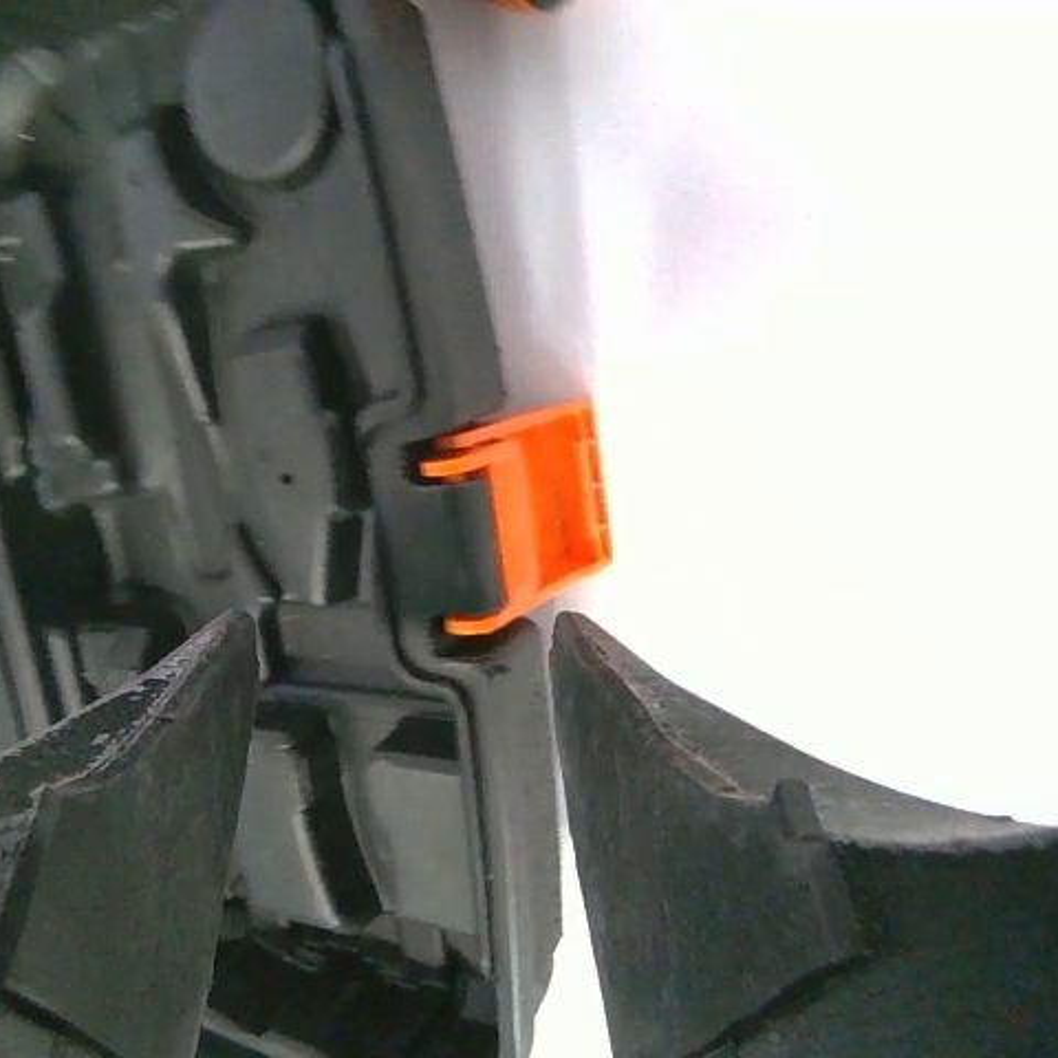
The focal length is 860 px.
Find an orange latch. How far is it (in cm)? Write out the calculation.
Position in the image: (541, 461)
Edges: (503, 422), (534, 607)
Size in pixels = √((534 − 503)² + (607 − 422)²) = 188 px
Physical size ≈ 3.4 cm
Distance from the camera = focal length × physical size ÷ size in pixels = 860 × 3.4 ÷ 188 = 15.6 cm
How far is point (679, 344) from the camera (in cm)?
17.0
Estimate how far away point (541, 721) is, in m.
0.17
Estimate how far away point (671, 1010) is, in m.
0.08
